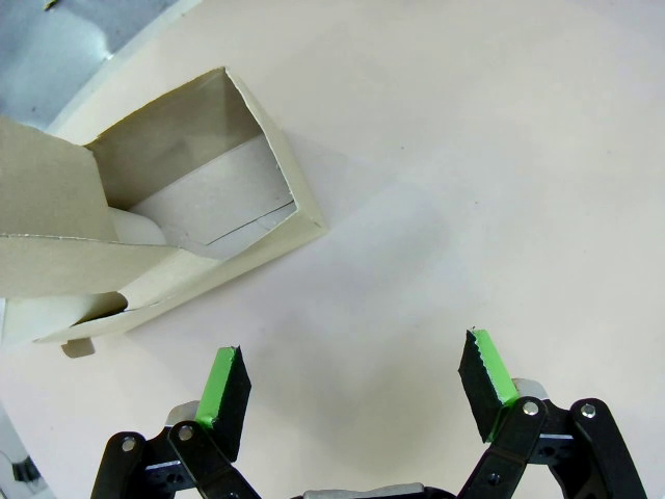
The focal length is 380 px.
[INFO] extra camera distance the surface at <96, 426> compared to the surface at <637, 305>: 4.8 cm
[INFO] the brown cardboard carrier at <198, 208> depth estimate: 25.0 cm
[INFO] the surface at <358, 125> range from camera: 23.9 cm
[INFO] measured distance the brown cardboard carrier at <198, 208> to the surface at <358, 125>: 12.3 cm
[INFO] the surface at <182, 229> z-depth: 25.1 cm
[INFO] range to the surface at <356, 250>: 23.4 cm
